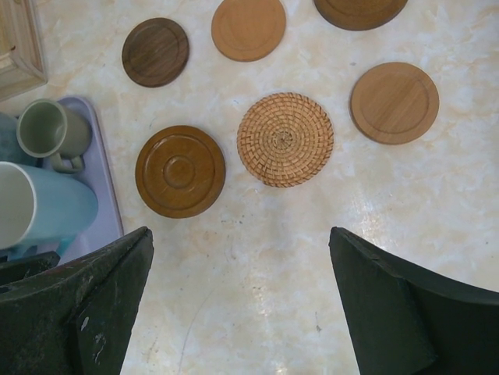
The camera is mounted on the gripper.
In the approach direction, what's the distance between the fingertips and the round brown wooden coaster seen at x=154, y=55?
a) 133.2 cm b) 29.2 cm c) 62.4 cm d) 284.4 cm
-> b
Tell me the along-axis distance from the gripper's tips to the lavender tray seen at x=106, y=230.
a) 5.9 cm b) 12.3 cm
-> b
Side of the lavender tray with respect to the end effector: left or right?
a) right b) left
-> b
What lateral offset separates the round brown wooden coaster seen at x=154, y=55 from the gripper's fingertips?
a) 11.3 cm to the right b) 11.3 cm to the left
-> b
